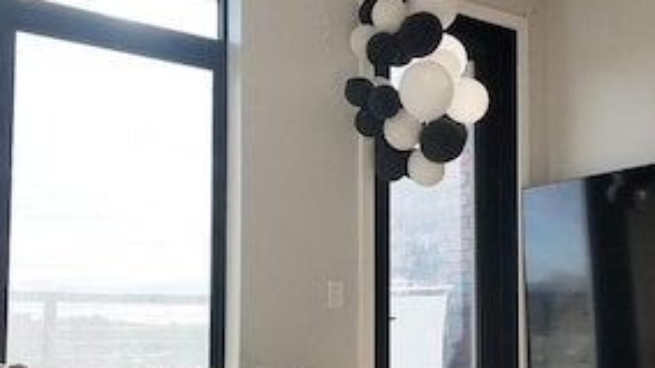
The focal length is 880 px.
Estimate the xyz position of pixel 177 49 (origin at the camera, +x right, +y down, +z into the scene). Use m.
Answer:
(-0.59, -0.53, 3.65)

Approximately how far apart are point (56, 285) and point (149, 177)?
55 centimetres

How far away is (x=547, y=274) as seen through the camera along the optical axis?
4.06 metres

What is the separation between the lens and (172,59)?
364 cm

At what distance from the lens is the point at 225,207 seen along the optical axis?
3.66 m

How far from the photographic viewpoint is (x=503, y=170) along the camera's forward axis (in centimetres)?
444

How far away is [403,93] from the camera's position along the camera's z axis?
353cm

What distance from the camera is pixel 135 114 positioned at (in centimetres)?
356

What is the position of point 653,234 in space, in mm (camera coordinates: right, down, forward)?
(1382, 212, 3590)

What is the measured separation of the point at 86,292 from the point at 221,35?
1.19 m

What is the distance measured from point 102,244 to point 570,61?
2.50 m

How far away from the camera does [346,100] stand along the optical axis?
387cm

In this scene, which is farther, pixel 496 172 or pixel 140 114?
pixel 496 172

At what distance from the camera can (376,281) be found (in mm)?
3896

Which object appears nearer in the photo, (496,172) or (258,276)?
(258,276)

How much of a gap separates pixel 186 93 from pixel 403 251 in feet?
3.97

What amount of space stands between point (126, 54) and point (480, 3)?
179cm

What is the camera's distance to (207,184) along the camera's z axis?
367 cm

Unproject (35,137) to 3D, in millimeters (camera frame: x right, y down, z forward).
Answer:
(-1041, -158, 3329)

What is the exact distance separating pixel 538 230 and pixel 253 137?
57.3 inches
